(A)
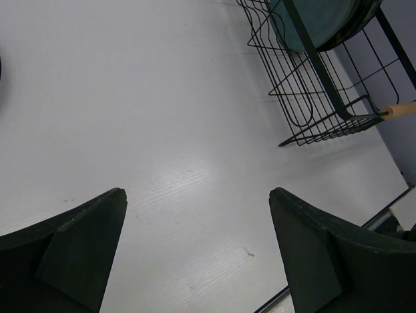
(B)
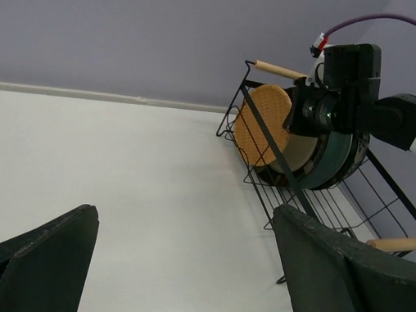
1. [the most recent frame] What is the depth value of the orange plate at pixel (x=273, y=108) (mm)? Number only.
661
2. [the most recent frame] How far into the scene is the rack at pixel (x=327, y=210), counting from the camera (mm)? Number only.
776
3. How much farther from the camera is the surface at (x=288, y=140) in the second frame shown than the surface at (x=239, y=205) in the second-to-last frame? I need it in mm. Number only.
239
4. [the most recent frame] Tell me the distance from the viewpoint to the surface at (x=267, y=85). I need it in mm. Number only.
674
